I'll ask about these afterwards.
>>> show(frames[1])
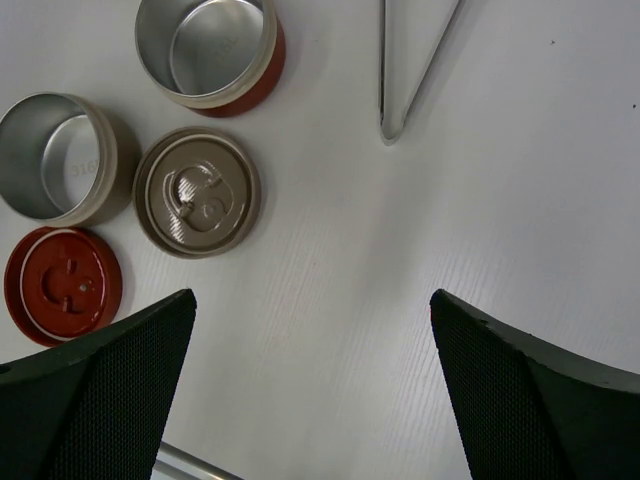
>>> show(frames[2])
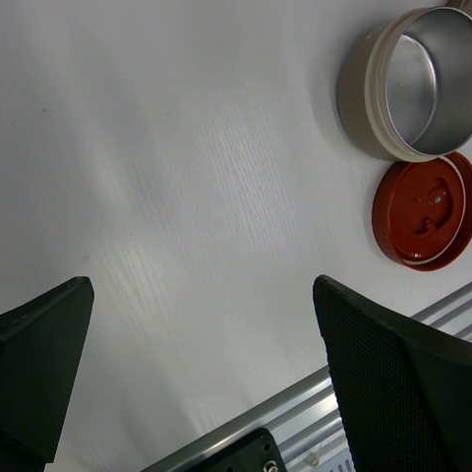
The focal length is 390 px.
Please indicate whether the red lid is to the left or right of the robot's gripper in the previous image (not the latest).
Left

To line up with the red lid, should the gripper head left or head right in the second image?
Right

